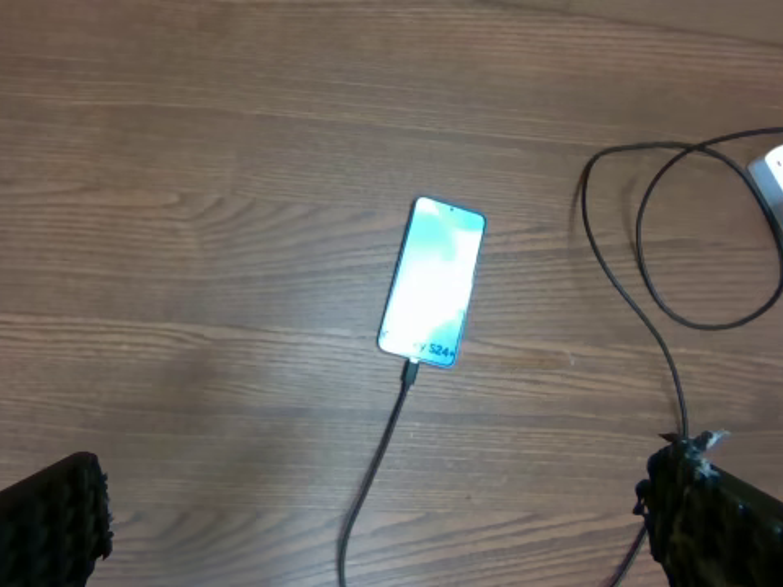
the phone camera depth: 20.0 inches
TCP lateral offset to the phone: Right by 2.5 inches
